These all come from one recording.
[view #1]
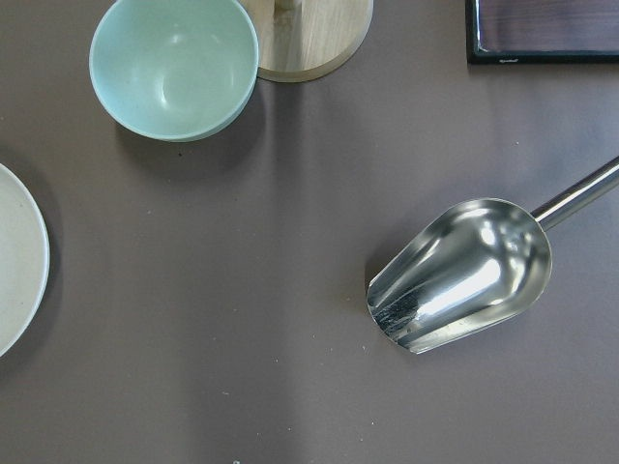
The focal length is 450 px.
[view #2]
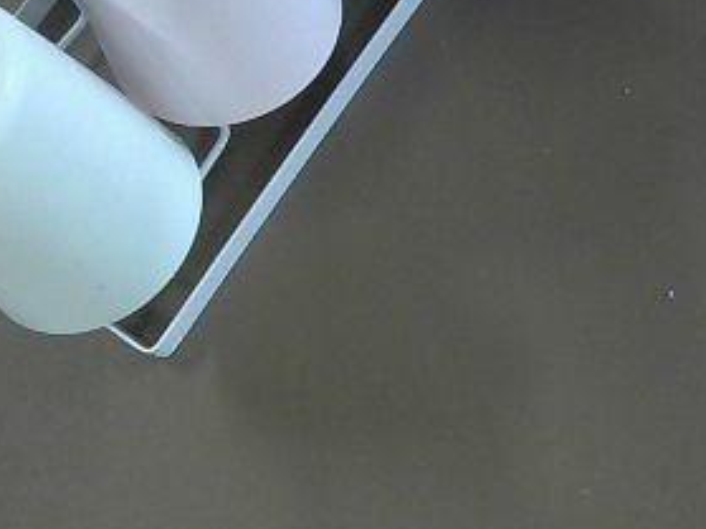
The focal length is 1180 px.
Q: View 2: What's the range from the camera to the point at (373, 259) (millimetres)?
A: 440 mm
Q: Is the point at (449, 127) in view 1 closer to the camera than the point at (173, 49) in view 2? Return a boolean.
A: False
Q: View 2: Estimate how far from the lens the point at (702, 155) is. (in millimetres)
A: 417 mm
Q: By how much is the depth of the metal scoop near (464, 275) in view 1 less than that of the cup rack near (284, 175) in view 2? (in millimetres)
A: 95 mm
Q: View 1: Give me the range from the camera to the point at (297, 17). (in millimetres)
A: 397 mm
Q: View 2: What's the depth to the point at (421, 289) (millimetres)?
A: 433 mm
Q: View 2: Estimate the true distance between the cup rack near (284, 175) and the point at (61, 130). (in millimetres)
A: 143 mm
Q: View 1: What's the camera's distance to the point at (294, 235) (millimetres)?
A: 390 mm
